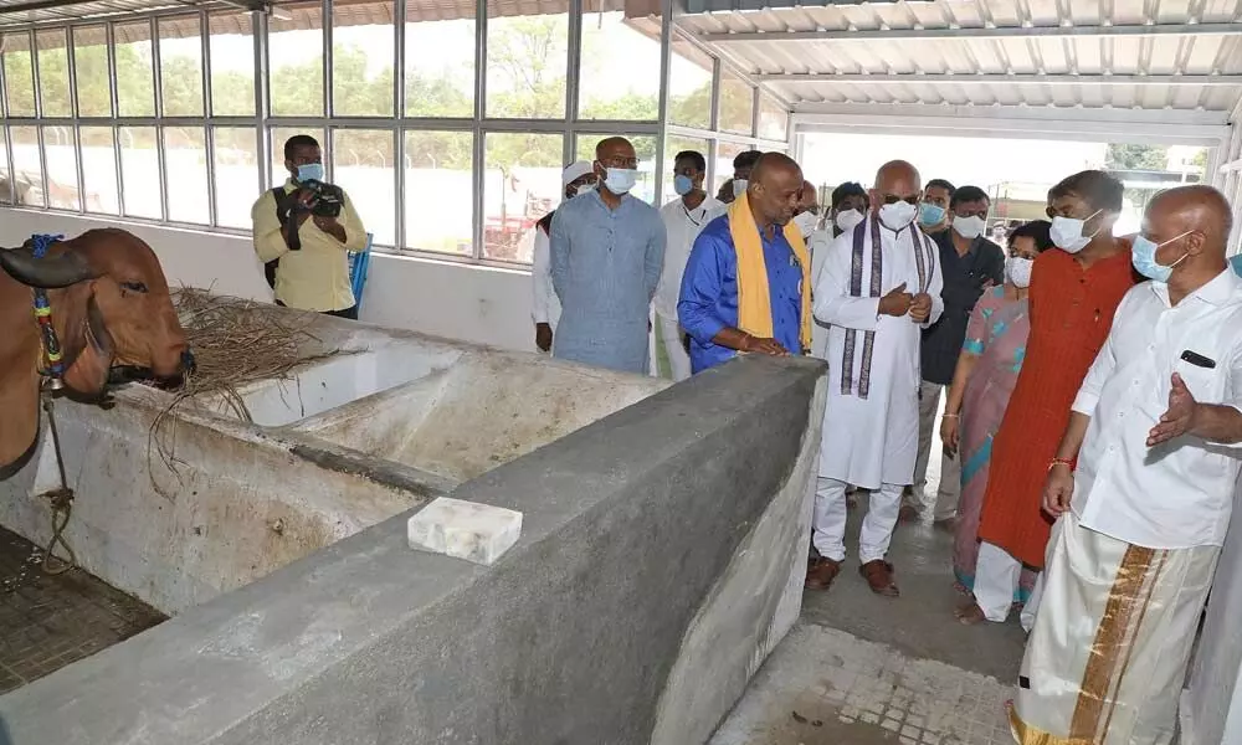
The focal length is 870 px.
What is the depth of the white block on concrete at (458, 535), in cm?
140.9
